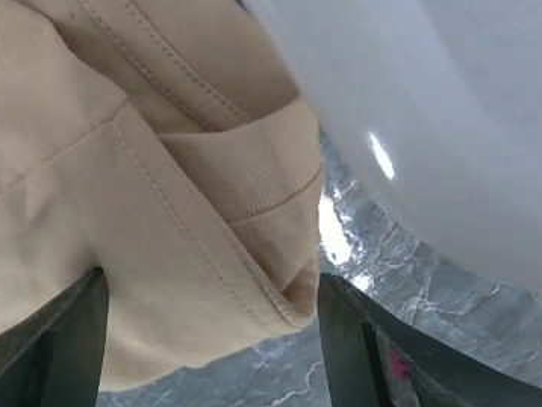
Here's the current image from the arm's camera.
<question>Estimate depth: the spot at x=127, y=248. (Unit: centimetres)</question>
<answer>15.1</answer>
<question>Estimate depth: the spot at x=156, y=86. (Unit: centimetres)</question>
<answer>15.0</answer>
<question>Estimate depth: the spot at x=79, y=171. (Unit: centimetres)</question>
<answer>14.6</answer>
